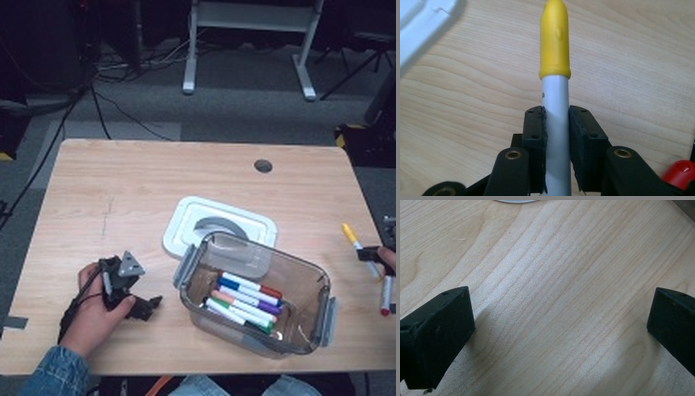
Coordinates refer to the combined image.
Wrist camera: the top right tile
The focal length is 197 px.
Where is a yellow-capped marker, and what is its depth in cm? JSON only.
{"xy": [555, 41], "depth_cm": 10.2}
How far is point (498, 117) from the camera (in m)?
0.182
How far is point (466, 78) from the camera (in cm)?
19.7
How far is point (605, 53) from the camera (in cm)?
18.4
